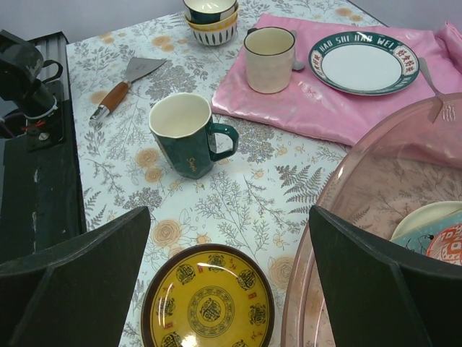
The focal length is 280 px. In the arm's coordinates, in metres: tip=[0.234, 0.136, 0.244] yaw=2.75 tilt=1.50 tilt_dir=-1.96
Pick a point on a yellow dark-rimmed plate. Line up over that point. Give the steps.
Yellow dark-rimmed plate: pixel (209, 298)
Spot straight below the gripper: (244, 304)
Error right in the image ≈ -0.041 m
Error up in the image ≈ 0.009 m
Image right, in the arm's axes = (cos(yaw), sin(yaw)) = (cos(2.75), sin(2.75)) = (-0.924, 0.382)
Image up, in the arm's axes = (-sin(yaw), cos(yaw)) = (-0.382, -0.924)
Move = error right * image right + error up * image up = -0.041 * (-0.924, 0.382) + 0.009 * (-0.382, -0.924) = (0.034, -0.024) m
Target = tip + move = (0.234, 0.136) + (0.034, -0.024) = (0.268, 0.112) m
Distance to move = sqrt(0.034^2 + (-0.024)^2) = 0.042 m
Lined up before the move (within 0.02 m)? 0.042 >= 0.02, so no
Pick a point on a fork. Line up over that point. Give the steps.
Fork: pixel (448, 106)
Spot straight below the gripper: (244, 304)
Error right in the image ≈ 0.212 m
Error up in the image ≈ 0.148 m
Image right, in the arm's axes = (cos(yaw), sin(yaw)) = (cos(2.75), sin(2.75)) = (-0.924, 0.382)
Image up, in the arm's axes = (-sin(yaw), cos(yaw)) = (-0.382, -0.924)
Move = error right * image right + error up * image up = 0.212 * (-0.924, 0.382) + 0.148 * (-0.382, -0.924) = (-0.252, -0.056) m
Target = tip + move = (0.234, 0.136) + (-0.252, -0.056) = (-0.018, 0.080) m
Distance to move = sqrt((-0.252)^2 + (-0.056)^2) = 0.258 m
Lined up before the move (within 0.02 m)? 0.258 >= 0.02, so no
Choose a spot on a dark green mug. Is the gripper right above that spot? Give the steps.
Dark green mug: pixel (183, 128)
Spot straight below the gripper: (244, 304)
Error right in the image ≈ -0.075 m
Error up in the image ≈ 0.209 m
Image right, in the arm's axes = (cos(yaw), sin(yaw)) = (cos(2.75), sin(2.75)) = (-0.924, 0.382)
Image up, in the arm's axes = (-sin(yaw), cos(yaw)) = (-0.382, -0.924)
Move = error right * image right + error up * image up = -0.075 * (-0.924, 0.382) + 0.209 * (-0.382, -0.924) = (-0.011, -0.222) m
Target = tip + move = (0.234, 0.136) + (-0.011, -0.222) = (0.223, -0.086) m
Distance to move = sqrt((-0.011)^2 + (-0.222)^2) = 0.222 m
Lined up (within 0.02 m)? 0.222 >= 0.02, so no
